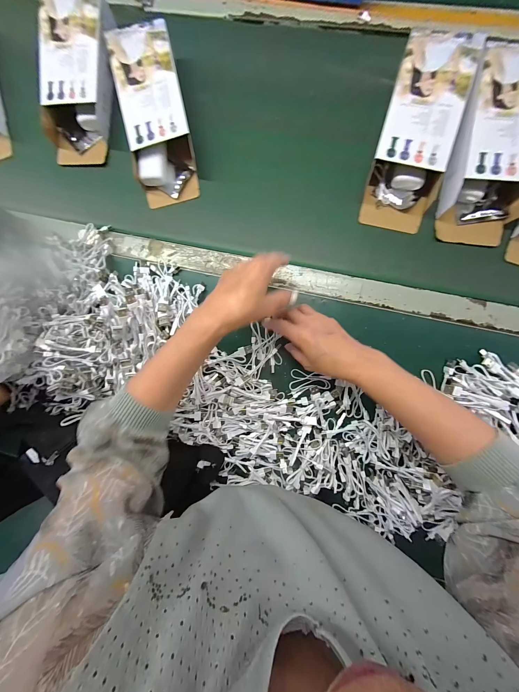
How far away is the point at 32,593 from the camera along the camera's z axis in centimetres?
14.8

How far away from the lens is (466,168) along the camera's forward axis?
13.18 inches

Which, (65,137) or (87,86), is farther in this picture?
(65,137)

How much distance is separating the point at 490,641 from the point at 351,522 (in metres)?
0.14

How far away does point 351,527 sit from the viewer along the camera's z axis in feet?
0.92

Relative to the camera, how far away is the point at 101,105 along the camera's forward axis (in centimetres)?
39.5

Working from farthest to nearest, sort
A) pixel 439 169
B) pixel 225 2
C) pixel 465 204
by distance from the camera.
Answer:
pixel 225 2
pixel 465 204
pixel 439 169

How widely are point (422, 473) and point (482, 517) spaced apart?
0.11 meters

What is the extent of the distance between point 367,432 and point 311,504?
0.13 m

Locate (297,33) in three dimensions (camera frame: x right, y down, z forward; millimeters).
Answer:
(64, -527, 408)

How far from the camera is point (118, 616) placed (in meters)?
0.15

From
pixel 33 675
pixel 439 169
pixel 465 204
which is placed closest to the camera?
pixel 33 675

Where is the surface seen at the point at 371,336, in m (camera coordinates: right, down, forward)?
(0.179, -0.016, 0.387)

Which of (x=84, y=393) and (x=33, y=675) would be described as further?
(x=84, y=393)

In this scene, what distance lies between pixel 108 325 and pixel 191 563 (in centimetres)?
30.5

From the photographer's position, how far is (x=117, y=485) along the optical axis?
22.1 centimetres

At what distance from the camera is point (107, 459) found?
25.0 cm

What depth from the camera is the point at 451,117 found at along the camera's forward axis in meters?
0.34

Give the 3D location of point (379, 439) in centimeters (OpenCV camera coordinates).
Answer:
(18.0, 14.1, 36.2)

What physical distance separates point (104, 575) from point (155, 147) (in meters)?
0.53

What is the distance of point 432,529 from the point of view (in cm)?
36.0

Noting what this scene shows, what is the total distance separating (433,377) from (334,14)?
0.62 m

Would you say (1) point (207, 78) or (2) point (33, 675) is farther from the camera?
(1) point (207, 78)
